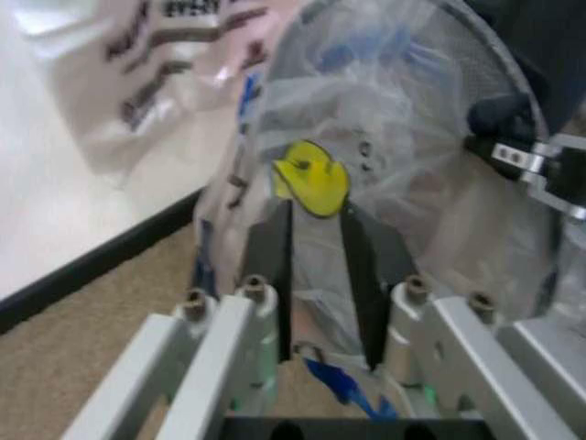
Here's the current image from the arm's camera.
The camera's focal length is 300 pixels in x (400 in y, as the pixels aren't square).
1. When you look at this photo, can you tell me which of the two, the surface at x=123, y=44 or the surface at x=137, y=279, is positioned farther away from the camera that took it?
It would be the surface at x=137, y=279.
2. Does the surface at x=92, y=349 lie farther from the camera than the surface at x=179, y=31?
Yes.
3. Find the distance between the surface at x=123, y=44 and the surface at x=92, y=349.
Close to 35.7 cm.
4. From this vantage point, how far off is the surface at x=563, y=34?
Maybe 55.4 cm.
5. How far back from the lens is the surface at x=44, y=391?
Roughly 43.3 cm.
6. How far away from the viewer does the surface at x=177, y=287 sit?
52.1 cm from the camera.
7. Give me the direct distance from the surface at x=44, y=391 to the surface at x=177, y=287.
My estimate is 20.9 cm.
